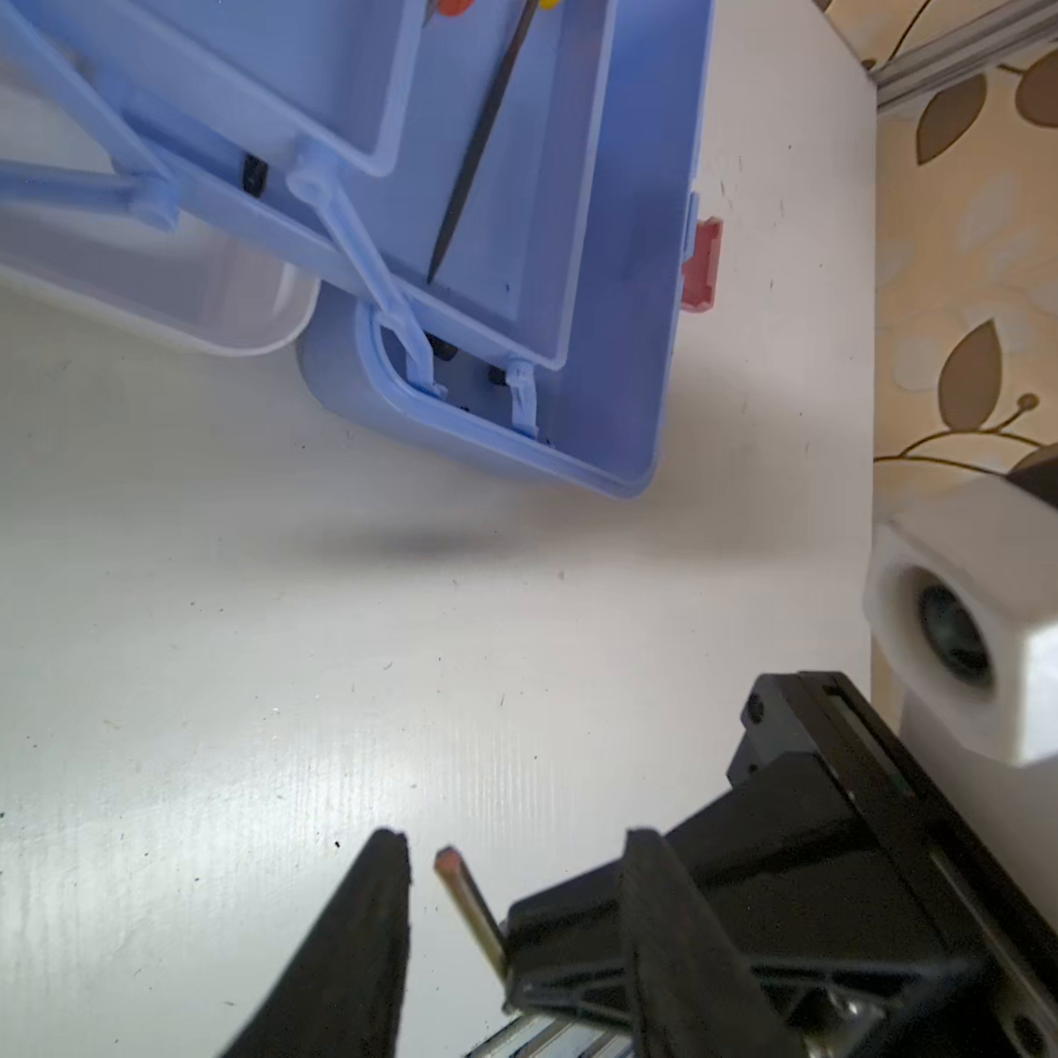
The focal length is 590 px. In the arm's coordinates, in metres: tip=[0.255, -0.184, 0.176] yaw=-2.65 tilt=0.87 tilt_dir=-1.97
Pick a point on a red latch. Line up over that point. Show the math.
Red latch: pixel (705, 262)
Where the gripper would land: (206, 692)
Gap right in the picture ≈ 0.223 m
Gap up in the picture ≈ 0.192 m
Picture right, in the arm's axes = (cos(yaw), sin(yaw)) = (cos(-2.65), sin(-2.65)) = (-0.882, -0.472)
Picture up, in the arm's axes = (-sin(yaw), cos(yaw)) = (0.472, -0.882)
Move = gap right × picture right + gap up × picture up = 0.223 × (-0.882, -0.472) + 0.192 × (0.472, -0.882) = (-0.106, -0.275) m
Target = tip + move = (0.255, -0.184) + (-0.106, -0.275) = (0.149, -0.459) m
Length of the move = √((-0.106)² + (-0.275)²) = 0.295 m
Lined up before the move (within 0.02 m)? 0.295 ≥ 0.02, so no
